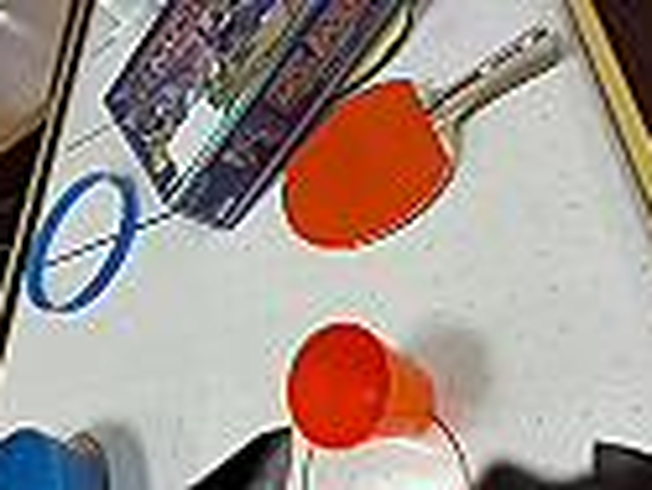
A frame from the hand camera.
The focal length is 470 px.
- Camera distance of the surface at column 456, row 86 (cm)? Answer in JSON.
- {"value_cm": 37}
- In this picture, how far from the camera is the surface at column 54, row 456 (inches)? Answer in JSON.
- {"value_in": 17}
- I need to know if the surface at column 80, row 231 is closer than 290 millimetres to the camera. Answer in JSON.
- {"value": false}
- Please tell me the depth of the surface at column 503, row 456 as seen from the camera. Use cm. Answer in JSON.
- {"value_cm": 27}
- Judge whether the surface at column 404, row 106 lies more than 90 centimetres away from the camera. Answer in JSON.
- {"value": false}
